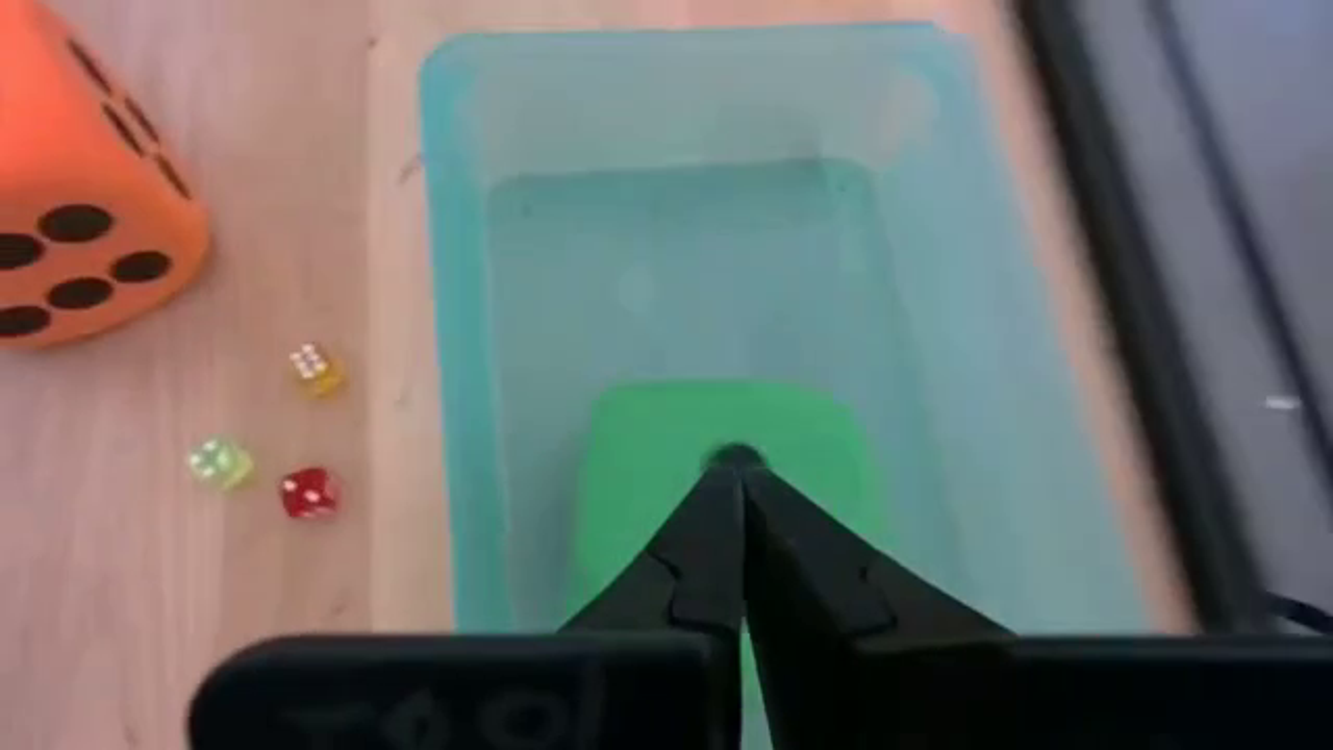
Input: depth from camera for the orange die at pixel (105, 221)
Report lengths in centimeters. Number only.
Output: 20
Input: How much distance separates the camera from the green die at pixel (219, 459)? Report lengths in centimeters. Number only.
Output: 22
